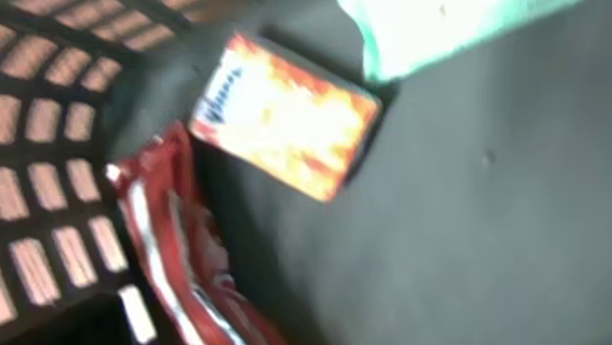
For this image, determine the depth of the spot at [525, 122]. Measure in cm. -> Approximately 27.6 centimetres.
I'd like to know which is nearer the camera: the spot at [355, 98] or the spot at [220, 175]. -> The spot at [355, 98], by the look of it.
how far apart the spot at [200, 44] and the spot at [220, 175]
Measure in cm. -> I get 6.6 centimetres.
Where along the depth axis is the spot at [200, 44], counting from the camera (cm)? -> 30.2 centimetres from the camera.
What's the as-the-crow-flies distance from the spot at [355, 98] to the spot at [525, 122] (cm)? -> Looks like 8.6 centimetres.
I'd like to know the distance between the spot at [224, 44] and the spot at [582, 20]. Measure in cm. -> Close to 17.8 centimetres.
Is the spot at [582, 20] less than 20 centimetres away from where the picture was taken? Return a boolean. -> false
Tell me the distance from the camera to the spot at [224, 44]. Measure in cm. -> Its depth is about 30.2 centimetres.
